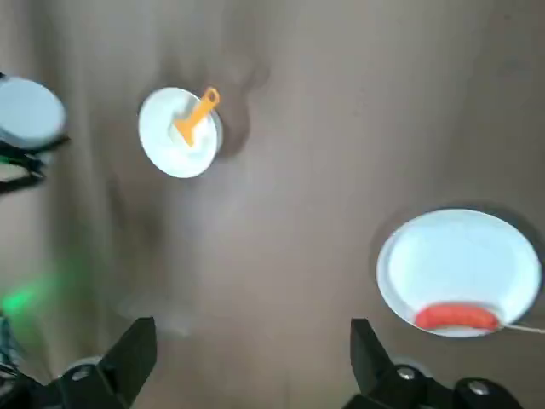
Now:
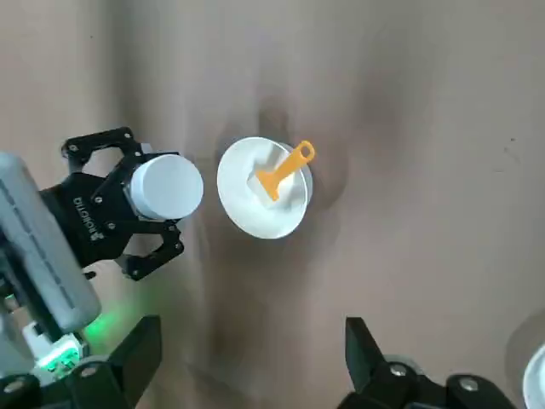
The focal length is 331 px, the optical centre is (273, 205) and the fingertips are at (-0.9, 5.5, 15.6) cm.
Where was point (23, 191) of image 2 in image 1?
out of view
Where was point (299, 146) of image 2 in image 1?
[207, 93]
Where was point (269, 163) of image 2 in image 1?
[185, 113]
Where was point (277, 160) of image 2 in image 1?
[191, 110]
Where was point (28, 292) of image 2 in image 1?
out of view
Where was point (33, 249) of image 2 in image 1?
out of view
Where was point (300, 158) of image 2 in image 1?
[208, 103]
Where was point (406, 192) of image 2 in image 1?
[294, 133]
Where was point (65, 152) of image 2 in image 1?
out of view
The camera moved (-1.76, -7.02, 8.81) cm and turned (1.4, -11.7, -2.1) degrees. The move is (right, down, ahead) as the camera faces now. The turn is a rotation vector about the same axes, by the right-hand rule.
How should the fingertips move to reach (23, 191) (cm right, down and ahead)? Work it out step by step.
Match in image 1: out of view, so can't triangulate
Estimated depth ≈ 20.7 cm
Right of the camera ≈ -15.8 cm
Down from the camera ≈ -0.9 cm
Offset = (right, down, depth) - fingertips = (-15.8, -0.9, 20.7) - (-0.9, 5.5, 15.6) = (-14.9, -6.4, 5.1) cm
Between the fingers? no
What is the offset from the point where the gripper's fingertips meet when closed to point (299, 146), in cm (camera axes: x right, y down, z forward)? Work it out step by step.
Match in image 1: (207, 93)
Lens distortion: small
Corrected for the turn = (207, 93) rotated by (-1.4, 11.7, 2.1) degrees = (280, 103)
Parallax in y = 103 - 146 = -43 px
Pixels from centre = 103 - 205 = -102 px
Depth = (focal length × move down - pixels from centre × move ahead) / parallax = (331 × (-7.02) - (-102) × 8.81) / (-43) = (-2323.62 - (-898.62)) / (-43) = -1425 / (-43) = 33.1 cm
Right of the camera = (x - centre x) × depth / focal length = (299 - 273) × 33.1 / 331 = 2.6 cm
Down from the camera = (y - centre y) × depth / focal length = (146 - 205) × 33.1 / 331 = -5.9 cm
Offset = (right, down, depth) - fingertips = (2.6, -5.9, 33.1) - (-0.9, 5.5, 15.6) = (3.5, -11.4, 17.5) cm
Between the fingers? no
